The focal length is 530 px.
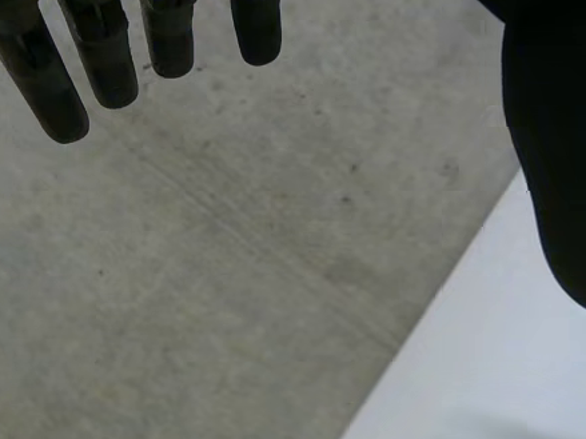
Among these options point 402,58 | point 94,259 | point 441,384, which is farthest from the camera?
point 402,58

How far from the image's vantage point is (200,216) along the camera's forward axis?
58.0 cm

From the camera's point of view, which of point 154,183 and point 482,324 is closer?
point 482,324

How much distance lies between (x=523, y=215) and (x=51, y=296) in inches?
19.76

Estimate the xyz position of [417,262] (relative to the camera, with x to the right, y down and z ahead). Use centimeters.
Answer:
(14.6, 5.1, 62.2)

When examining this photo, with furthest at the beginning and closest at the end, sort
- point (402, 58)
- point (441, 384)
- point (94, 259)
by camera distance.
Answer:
1. point (402, 58)
2. point (94, 259)
3. point (441, 384)

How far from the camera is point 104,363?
1.741ft

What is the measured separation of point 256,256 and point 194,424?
7.61 inches

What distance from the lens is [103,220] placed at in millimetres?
558

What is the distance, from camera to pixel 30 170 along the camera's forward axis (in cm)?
55.3

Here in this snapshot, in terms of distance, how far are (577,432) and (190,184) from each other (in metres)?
0.434

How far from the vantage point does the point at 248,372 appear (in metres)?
0.559

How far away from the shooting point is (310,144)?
24.49 inches

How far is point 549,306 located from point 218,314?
32.4 cm

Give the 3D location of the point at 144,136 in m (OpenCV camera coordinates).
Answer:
(-0.165, -0.092, 0.585)

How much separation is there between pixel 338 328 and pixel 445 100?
0.314m

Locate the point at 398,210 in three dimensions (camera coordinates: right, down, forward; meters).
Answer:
(0.124, -0.010, 0.629)

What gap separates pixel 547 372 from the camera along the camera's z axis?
0.340 meters

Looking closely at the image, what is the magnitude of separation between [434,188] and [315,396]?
0.934 feet

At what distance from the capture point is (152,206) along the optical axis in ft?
1.876

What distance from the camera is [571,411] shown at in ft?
0.977

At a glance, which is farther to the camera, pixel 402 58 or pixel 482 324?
pixel 402 58

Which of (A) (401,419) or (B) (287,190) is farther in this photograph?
(B) (287,190)
